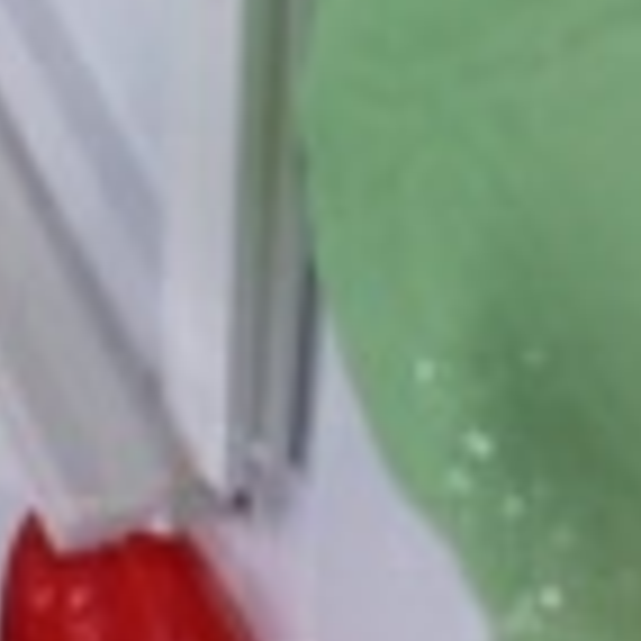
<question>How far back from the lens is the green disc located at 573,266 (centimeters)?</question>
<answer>7.1</answer>
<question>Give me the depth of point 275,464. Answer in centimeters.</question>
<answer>12.2</answer>
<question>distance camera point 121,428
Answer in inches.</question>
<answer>4.8</answer>
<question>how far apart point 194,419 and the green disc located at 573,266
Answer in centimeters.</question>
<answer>5.4</answer>
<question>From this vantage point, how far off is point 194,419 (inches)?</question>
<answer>4.7</answer>
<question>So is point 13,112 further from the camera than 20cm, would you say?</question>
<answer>no</answer>
